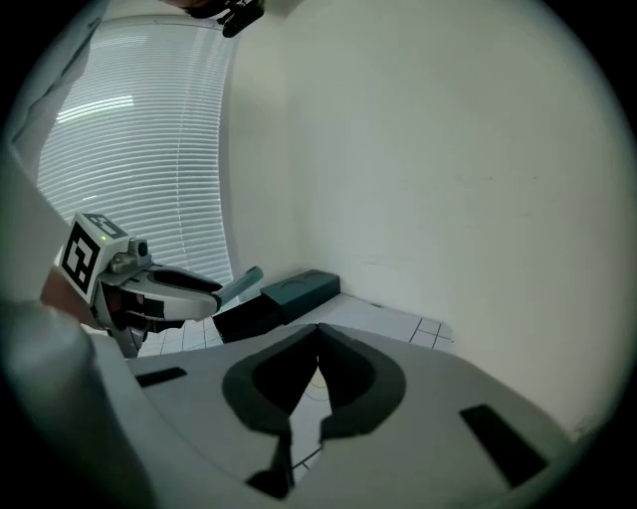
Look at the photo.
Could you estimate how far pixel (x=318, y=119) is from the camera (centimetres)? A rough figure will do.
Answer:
43 cm
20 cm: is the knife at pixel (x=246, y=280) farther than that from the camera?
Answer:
no
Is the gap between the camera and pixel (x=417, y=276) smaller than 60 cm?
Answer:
yes
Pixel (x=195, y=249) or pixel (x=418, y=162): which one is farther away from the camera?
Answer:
pixel (x=195, y=249)
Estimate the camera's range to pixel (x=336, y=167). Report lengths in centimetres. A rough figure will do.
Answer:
43 cm
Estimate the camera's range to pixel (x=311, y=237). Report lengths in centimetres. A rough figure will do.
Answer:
59 cm
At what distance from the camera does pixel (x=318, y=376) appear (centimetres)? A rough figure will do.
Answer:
23 cm
